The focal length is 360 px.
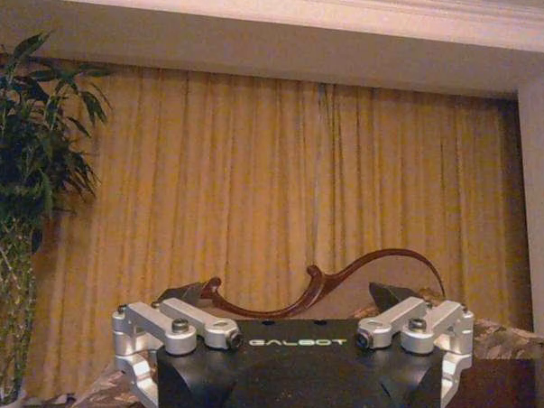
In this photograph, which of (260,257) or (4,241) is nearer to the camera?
(4,241)

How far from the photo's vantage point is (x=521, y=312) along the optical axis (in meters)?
2.783

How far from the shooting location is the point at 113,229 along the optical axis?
240.6 centimetres

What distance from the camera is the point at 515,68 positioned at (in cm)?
230.1

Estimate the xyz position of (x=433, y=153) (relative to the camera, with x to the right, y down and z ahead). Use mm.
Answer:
(1295, -410, 2850)

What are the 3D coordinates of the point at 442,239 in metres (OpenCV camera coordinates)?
(1.329, 0.278, 2.766)

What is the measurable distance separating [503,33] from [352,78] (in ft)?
3.045

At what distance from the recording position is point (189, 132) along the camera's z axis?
256.1 centimetres

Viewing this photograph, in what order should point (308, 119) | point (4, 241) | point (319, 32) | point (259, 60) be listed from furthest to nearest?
1. point (308, 119)
2. point (259, 60)
3. point (319, 32)
4. point (4, 241)

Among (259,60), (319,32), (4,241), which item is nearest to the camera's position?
(4,241)

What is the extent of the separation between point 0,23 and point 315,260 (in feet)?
7.926

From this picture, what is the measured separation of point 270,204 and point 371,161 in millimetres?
869

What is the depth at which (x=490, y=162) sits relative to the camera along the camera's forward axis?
2.908 meters

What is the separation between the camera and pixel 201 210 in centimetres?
250.7

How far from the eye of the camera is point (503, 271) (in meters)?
2.804

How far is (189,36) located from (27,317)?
174.3cm

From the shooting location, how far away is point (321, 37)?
2028 mm

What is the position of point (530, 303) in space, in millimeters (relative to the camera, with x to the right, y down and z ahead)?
(2050, 790, 2799)

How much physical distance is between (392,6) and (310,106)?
900 millimetres

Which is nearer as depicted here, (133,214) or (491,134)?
(133,214)

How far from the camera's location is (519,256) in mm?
2834

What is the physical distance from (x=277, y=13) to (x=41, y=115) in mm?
1455

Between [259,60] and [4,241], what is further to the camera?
[259,60]
